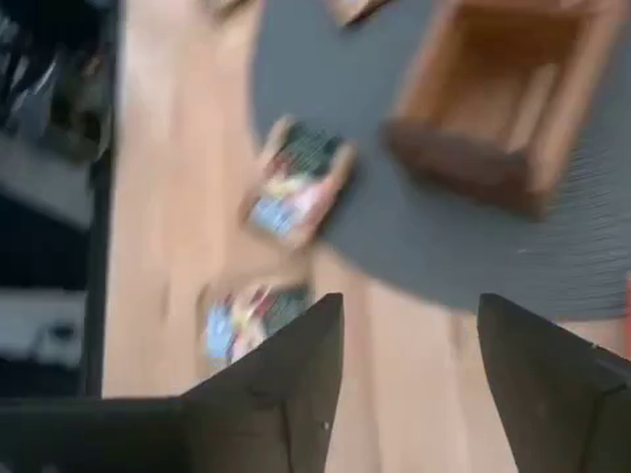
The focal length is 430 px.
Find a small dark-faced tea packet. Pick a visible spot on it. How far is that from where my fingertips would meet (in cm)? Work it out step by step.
Where the fingertips would meet: pixel (416, 311), depth ≈ 10.9 cm
Small dark-faced tea packet: pixel (306, 159), depth ≈ 26.2 cm
Ahead = object depth - fingertip depth = 26.2 - 10.9 = 15.3 cm
Right of the fingertips ≈ -5.3 cm
Down from the fingertips ≈ -6.7 cm
Straight-line distance = sqrt(ahead^2 + right^2 + down^2) = sqrt(15.3^2 + (-5.3)^2 + (-6.7)^2) = 17.5 cm
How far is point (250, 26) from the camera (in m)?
0.316
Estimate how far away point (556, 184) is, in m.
0.216
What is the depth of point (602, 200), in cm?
20.8
